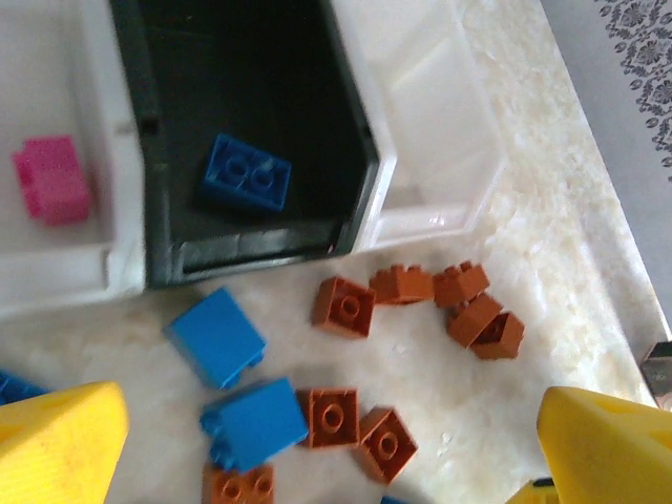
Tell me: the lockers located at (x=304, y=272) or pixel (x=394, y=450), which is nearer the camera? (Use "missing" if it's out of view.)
missing
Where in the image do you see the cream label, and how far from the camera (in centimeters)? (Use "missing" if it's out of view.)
missing
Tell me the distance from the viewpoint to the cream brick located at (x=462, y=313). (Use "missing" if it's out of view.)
missing
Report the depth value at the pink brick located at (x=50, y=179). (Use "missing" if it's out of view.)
18.0 centimetres
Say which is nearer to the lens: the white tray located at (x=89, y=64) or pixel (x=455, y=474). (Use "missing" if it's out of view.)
the white tray located at (x=89, y=64)
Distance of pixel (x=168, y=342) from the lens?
21.9 centimetres
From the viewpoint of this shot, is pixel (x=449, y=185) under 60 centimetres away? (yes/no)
yes
